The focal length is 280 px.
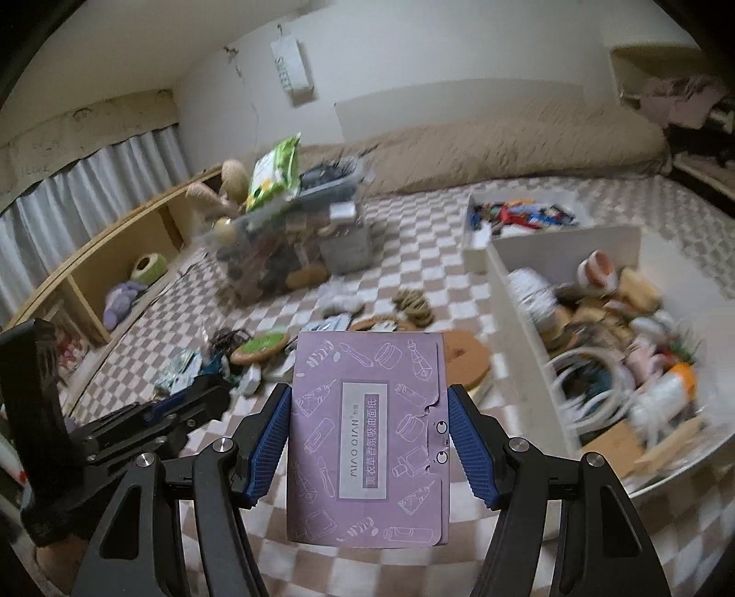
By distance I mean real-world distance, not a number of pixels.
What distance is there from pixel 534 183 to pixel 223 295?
979 millimetres

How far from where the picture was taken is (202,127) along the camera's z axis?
3.469ft

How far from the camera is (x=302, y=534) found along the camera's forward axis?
8.4 cm

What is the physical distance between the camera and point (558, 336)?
248 mm

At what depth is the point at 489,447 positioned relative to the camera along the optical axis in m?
0.074

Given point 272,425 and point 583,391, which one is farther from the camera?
point 583,391

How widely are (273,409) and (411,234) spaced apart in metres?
0.605

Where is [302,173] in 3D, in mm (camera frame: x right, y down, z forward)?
(-142, -298, 527)

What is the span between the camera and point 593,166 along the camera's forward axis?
0.626 m

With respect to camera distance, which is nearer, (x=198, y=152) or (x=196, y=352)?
(x=196, y=352)

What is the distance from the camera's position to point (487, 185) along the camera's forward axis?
2.582 ft

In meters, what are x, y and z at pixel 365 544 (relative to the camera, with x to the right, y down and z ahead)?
(-0.002, 0.086, 0.081)

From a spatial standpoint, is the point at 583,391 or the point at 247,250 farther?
the point at 247,250

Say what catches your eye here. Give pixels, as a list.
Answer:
- large white open box (519,294)

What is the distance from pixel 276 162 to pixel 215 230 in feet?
0.583

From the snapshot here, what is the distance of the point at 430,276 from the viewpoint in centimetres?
48.8

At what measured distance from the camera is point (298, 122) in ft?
3.431

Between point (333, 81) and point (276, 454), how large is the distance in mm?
1347
